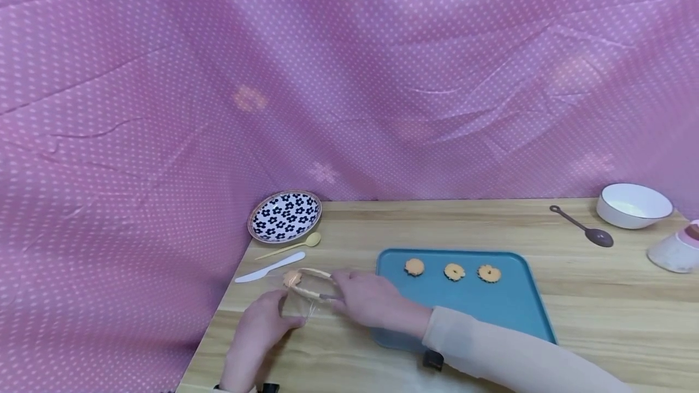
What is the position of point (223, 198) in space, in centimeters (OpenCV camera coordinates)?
(-30.9, 0.4, 62.2)

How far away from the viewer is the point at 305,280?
60.4 cm

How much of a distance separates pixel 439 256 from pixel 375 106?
0.38 m

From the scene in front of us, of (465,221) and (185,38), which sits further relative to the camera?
(465,221)

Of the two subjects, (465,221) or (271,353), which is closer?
(271,353)

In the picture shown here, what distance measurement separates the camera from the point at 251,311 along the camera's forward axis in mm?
454

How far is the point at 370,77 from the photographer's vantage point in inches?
18.35

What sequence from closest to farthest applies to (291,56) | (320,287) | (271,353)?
1. (291,56)
2. (271,353)
3. (320,287)

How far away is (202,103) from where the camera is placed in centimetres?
53.3

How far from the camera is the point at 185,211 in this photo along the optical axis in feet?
1.67

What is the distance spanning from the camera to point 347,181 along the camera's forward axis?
70.7cm

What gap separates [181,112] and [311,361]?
1.870ft

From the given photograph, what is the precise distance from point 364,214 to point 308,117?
1.044 ft

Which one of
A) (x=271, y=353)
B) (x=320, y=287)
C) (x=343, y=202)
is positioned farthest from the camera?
(x=343, y=202)

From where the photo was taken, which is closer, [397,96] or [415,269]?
[397,96]

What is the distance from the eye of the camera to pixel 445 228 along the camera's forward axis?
24.66 inches

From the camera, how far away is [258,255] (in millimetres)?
670

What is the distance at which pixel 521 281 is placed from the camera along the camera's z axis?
0.51m

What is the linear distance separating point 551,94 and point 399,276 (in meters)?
0.47

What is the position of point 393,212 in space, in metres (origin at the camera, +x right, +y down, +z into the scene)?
(0.105, 0.045, 0.705)

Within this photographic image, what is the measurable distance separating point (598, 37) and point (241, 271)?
2.732 feet

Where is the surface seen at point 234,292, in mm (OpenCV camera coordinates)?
(-277, 245, 605)

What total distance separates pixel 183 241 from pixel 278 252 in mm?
227
